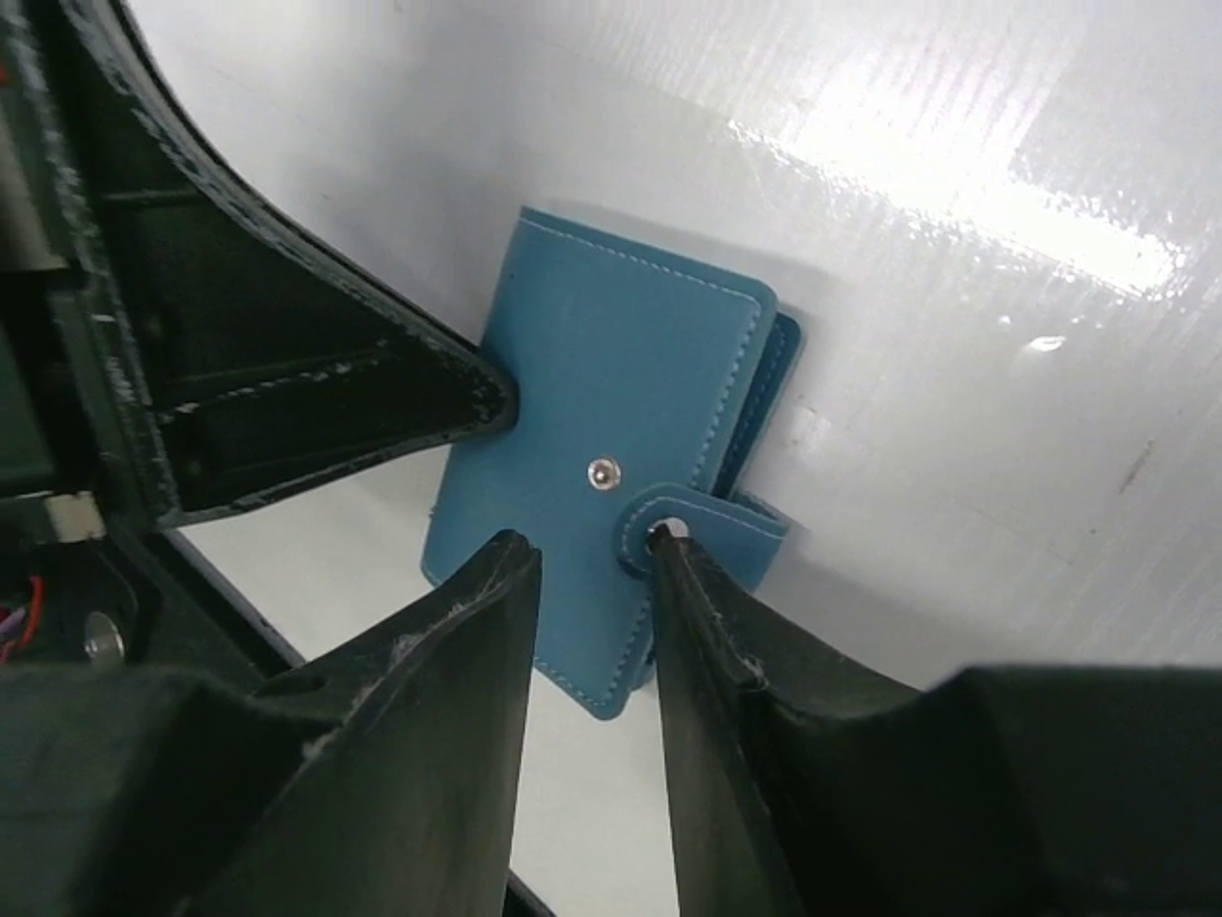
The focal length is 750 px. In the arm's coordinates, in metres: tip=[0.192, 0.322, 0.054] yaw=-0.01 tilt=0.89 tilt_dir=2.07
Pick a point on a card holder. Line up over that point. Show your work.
Card holder: pixel (646, 354)
Where the gripper would land: (644, 535)
Offset right in the image ~ -0.001 m
Offset up in the image ~ 0.040 m
Image right, in the arm's axes = (cos(yaw), sin(yaw)) = (cos(-0.01), sin(-0.01)) = (1.000, -0.010)
Image up, in the arm's axes = (-sin(yaw), cos(yaw)) = (0.010, 1.000)
Move = offset right * image right + offset up * image up = -0.001 * (1.000, -0.010) + 0.040 * (0.010, 1.000) = (-0.001, 0.040) m
Target = tip + move = (0.192, 0.322) + (-0.001, 0.040) = (0.191, 0.362) m
Length of the move = sqrt((-0.001)**2 + 0.040**2) = 0.040 m
Lined up before moving (within 0.02 m)? 0.040 >= 0.02, so no
